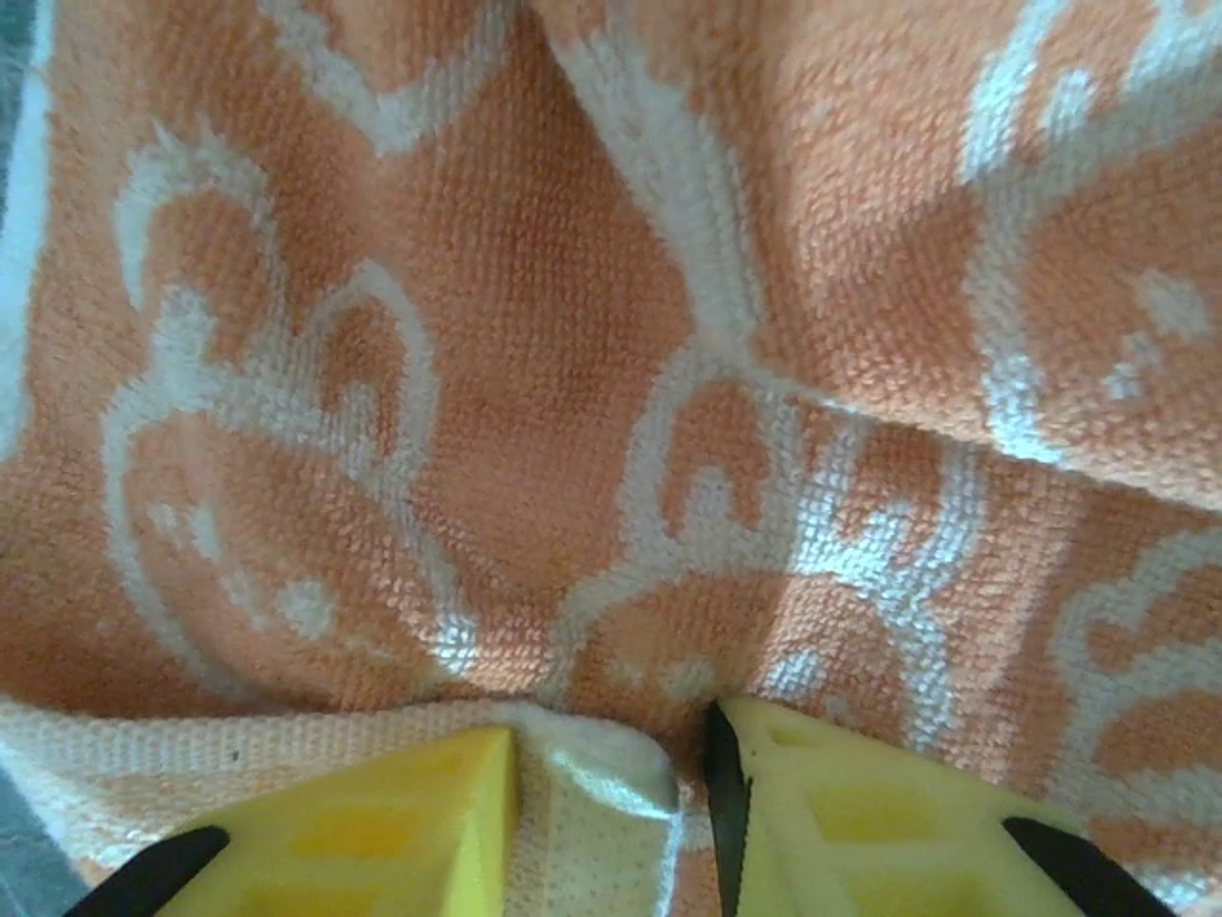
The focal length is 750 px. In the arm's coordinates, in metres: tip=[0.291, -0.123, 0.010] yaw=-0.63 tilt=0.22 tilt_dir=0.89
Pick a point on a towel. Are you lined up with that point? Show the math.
Towel: at (573, 383)
Where the gripper would land: (611, 738)
Gap right in the image ≈ -0.003 m
Gap up in the image ≈ 0.045 m
Image right, in the arm's axes = (cos(yaw), sin(yaw)) = (cos(-0.63), sin(-0.63)) = (0.808, -0.589)
Image up, in the arm's axes = (-sin(yaw), cos(yaw)) = (0.589, 0.808)
Move = gap right · image right + gap up · image up = -0.003 · (0.808, -0.589) + 0.045 · (0.589, 0.808) = (0.024, 0.038) m
Goal = tip + move = (0.291, -0.123) + (0.024, 0.038) = (0.315, -0.085) m
Distance to move = √(0.024² + 0.038²) = 0.045 m
Lined up (within 0.02 m)? 0.045 ≥ 0.02, so no
